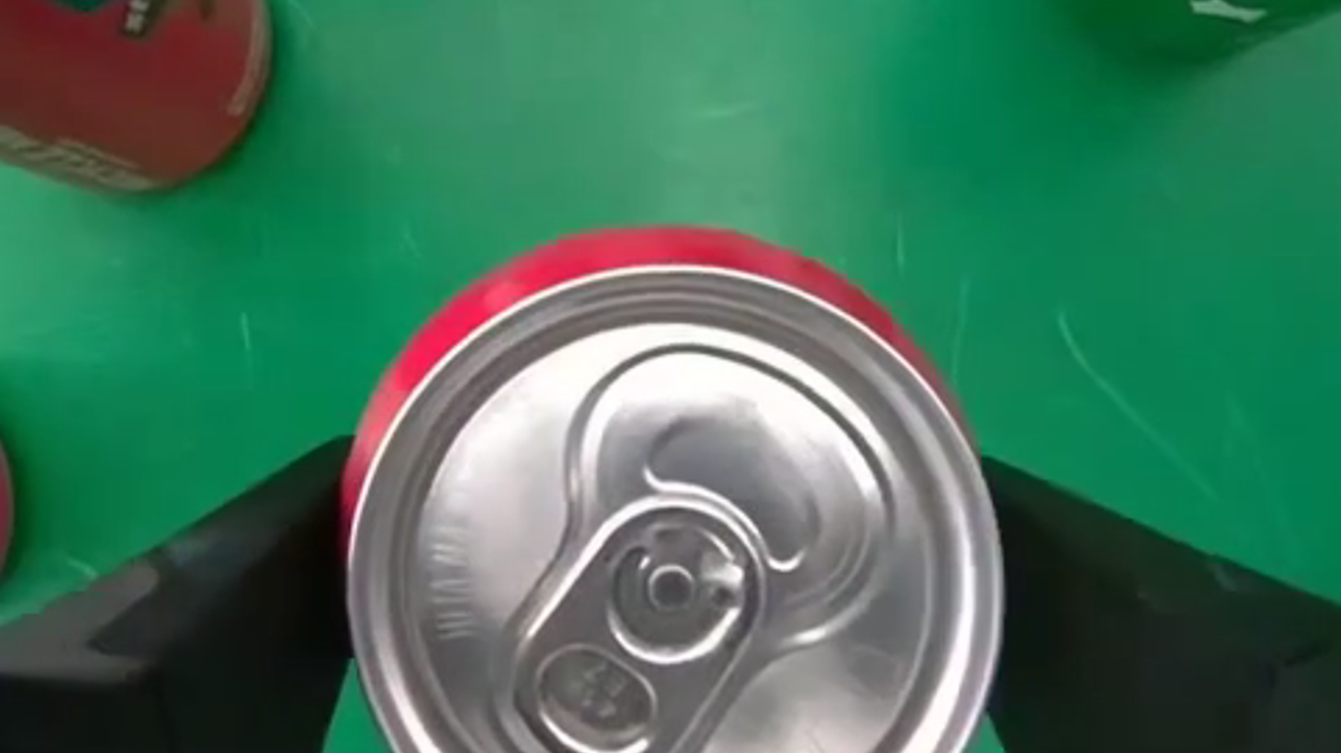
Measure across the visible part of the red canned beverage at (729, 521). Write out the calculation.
Real size ≈ 5.8 cm
Edges: (347, 521), (993, 521)
Apparent size = 993 - 347 = 646 px
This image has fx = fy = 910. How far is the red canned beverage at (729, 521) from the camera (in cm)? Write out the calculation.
Depth = focal length · real size / apparent size = 910 · 5.8 / 646 = 8.2 cm
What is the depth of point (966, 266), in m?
0.196
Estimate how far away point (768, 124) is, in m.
0.199
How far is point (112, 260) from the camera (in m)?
0.202
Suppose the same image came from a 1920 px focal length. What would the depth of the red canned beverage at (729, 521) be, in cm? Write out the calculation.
Depth = focal length · real size / apparent size = 1920 · 5.8 / 646 = 17.2 cm
